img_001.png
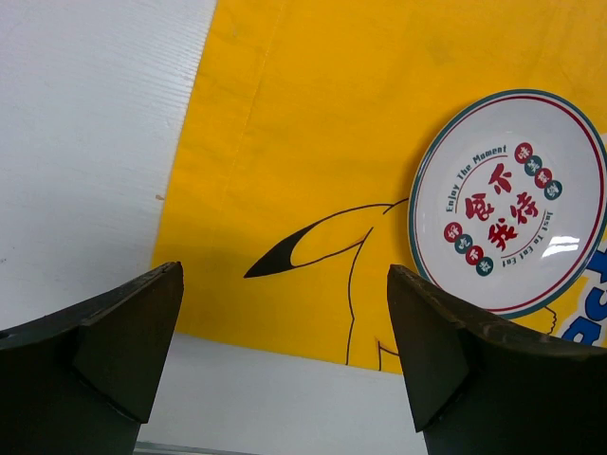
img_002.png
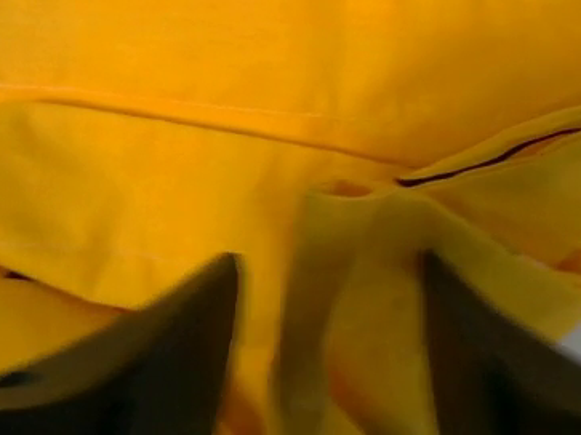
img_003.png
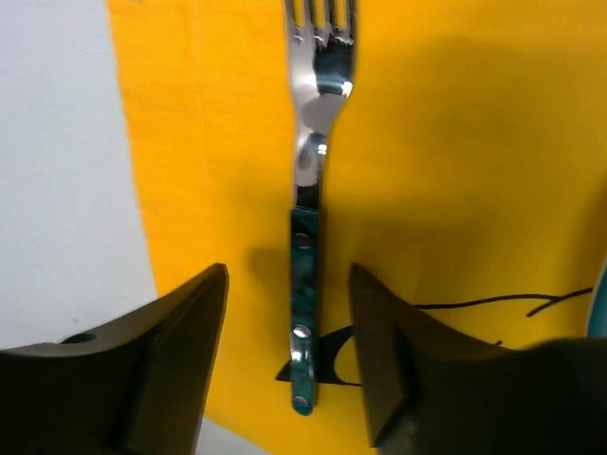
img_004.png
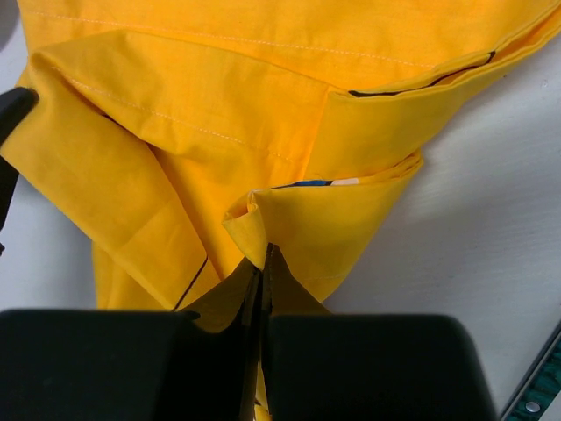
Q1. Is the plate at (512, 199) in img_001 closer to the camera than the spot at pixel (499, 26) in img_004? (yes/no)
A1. no

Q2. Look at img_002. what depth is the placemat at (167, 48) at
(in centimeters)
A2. 18 cm

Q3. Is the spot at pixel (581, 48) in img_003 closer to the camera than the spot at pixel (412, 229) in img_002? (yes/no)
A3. yes

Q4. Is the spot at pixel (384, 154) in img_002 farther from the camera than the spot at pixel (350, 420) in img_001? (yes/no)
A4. no

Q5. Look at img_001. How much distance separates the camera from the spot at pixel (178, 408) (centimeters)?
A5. 31 cm

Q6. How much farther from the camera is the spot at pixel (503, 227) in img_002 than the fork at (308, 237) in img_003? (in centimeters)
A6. 2 cm

